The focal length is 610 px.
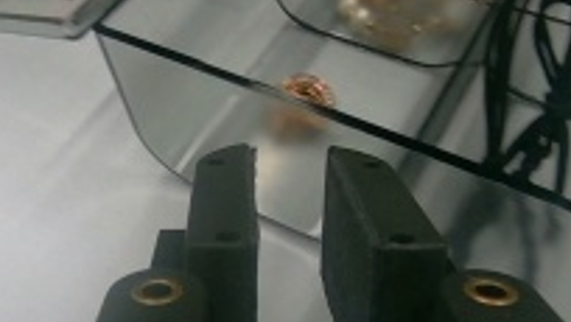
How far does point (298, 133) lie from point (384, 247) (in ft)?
0.11

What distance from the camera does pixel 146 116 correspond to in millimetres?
137

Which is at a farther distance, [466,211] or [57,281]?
[57,281]

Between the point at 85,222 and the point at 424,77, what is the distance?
94mm

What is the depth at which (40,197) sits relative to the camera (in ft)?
0.49

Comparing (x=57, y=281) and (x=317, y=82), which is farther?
(x=317, y=82)

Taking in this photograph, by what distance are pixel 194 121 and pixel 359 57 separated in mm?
63

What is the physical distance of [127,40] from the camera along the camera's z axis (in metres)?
0.12

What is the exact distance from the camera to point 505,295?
69 mm

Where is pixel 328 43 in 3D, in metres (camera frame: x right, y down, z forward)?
(0.012, -0.032, 0.174)

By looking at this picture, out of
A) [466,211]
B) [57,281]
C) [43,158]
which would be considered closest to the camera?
[466,211]

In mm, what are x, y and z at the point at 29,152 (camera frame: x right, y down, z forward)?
(-68, -2, 158)

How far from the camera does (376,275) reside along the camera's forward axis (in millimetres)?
71

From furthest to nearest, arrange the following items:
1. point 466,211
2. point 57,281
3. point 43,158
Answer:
point 43,158 > point 57,281 > point 466,211

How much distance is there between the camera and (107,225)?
5.62 inches

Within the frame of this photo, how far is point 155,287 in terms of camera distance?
67 mm

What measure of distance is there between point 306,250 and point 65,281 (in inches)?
2.16

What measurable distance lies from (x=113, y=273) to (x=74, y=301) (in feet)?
0.03

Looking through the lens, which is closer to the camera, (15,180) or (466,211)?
(466,211)

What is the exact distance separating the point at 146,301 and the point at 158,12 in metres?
0.09

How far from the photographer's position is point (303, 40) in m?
0.17

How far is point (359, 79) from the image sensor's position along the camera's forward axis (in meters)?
0.17

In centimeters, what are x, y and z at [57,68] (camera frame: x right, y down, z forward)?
(-6.7, -2.7, 17.7)
